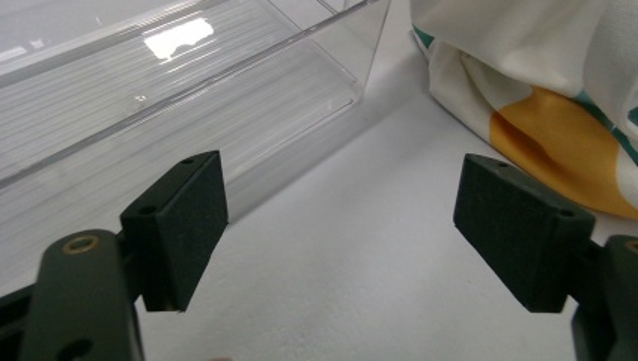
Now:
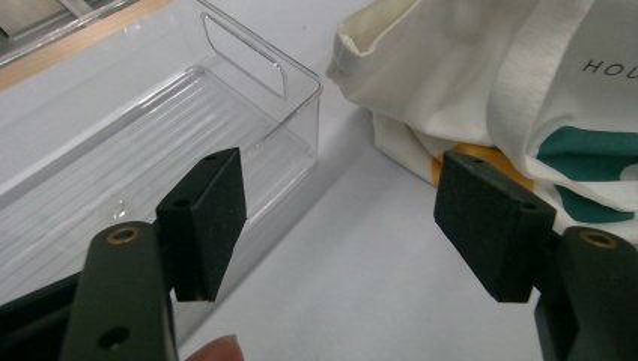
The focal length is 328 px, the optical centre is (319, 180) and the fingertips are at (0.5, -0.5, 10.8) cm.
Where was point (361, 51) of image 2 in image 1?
out of view
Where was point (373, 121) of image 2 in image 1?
[430, 63]
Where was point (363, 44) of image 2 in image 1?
out of view
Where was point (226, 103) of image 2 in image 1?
[269, 22]
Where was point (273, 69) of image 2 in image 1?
out of view
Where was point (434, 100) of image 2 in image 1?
[517, 33]
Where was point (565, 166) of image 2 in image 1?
out of view
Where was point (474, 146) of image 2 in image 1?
[554, 95]
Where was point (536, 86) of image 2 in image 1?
out of view
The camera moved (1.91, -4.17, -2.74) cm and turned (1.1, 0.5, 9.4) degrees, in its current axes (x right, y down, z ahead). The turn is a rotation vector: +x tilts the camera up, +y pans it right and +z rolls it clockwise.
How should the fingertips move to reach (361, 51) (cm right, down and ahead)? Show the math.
Same point in image 1: out of view, so can't triangulate
Depth: about 16.6 cm
Right of the camera = (x - centre x) * depth / focal length = (361 - 319) * 16.6 / 328 = 2.1 cm
Down from the camera = (y - centre y) * depth / focal length = (51 - 180) * 16.6 / 328 = -6.5 cm
From the fingertips = (right, down, depth) - fingertips = (2.1, -6.5, 16.6) - (0.5, -0.5, 10.8) = (1.6, -6.0, 5.8) cm
Between the fingers? no
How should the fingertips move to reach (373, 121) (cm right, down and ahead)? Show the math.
Same point in image 1: (430, 63)
Lens distortion: small
With the camera's turn undone = (430, 63) rotated by (-1.1, -0.5, -9.4) degrees = (406, 54)
Parallax in y = 54 - 121 = -67 px
Pixels from centre = 54 - 180 = -126 px
Depth = (focal length * move down - pixels from centre * move ahead) / parallax = (328 * (-4.17) - (-126) * (-2.74)) / (-67) = (-1367.76 - 345.24) / (-67) = -1713 / (-67) = 25.6 cm
Right of the camera = (x - centre x) * depth / focal length = (373 - 319) * 25.6 / 328 = 4.2 cm
Down from the camera = (y - centre y) * depth / focal length = (121 - 180) * 25.6 / 328 = -4.6 cm
From the fingertips = (right, down, depth) - fingertips = (4.2, -4.6, 25.6) - (0.5, -0.5, 10.8) = (3.7, -4.1, 14.8) cm
Between the fingers? no
